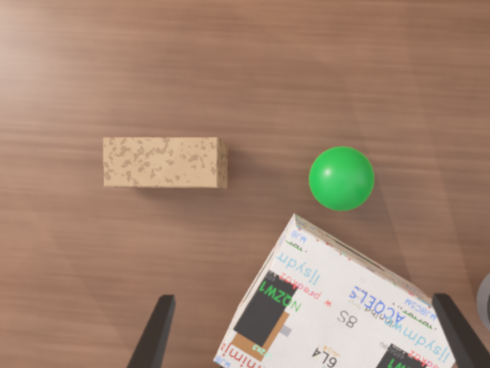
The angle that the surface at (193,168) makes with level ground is 0 deg.
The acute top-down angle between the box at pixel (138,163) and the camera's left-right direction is 0 deg.
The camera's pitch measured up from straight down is 7 deg.
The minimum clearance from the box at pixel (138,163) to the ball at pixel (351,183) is 0.05 meters.
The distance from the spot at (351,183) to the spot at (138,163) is 0.13 meters.
